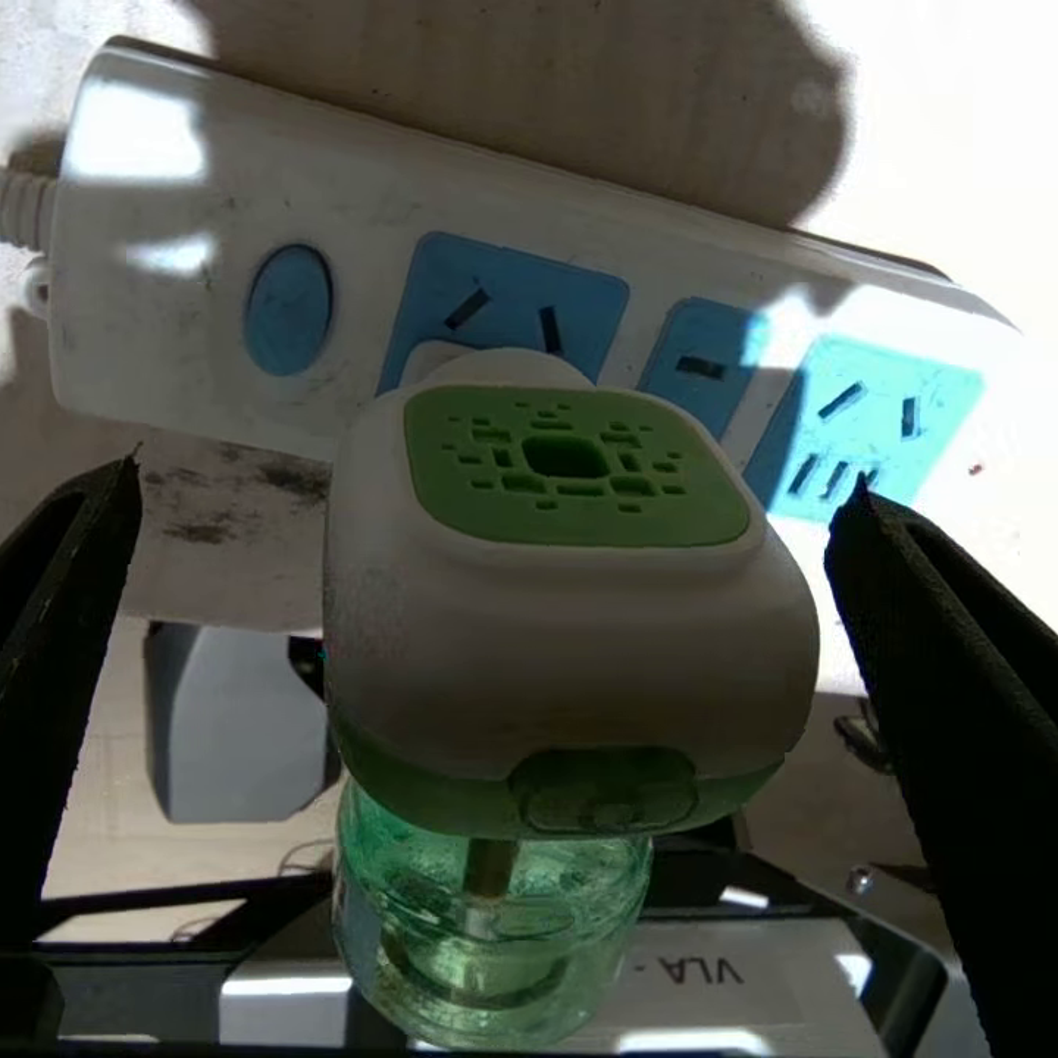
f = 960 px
Give your best guess for how wide the round blue switch is. Give it in centimetres. Answer: Probably around 1.3 centimeters.
Need depth of the round blue switch from the camera. Give it in centimetres. Answer: I'd say 14.7 centimeters.
Please estimate the real-world length of the round blue switch, taking its longest visible dimension. Give it in centimetres. Answer: Best guess, 2.0 centimeters.
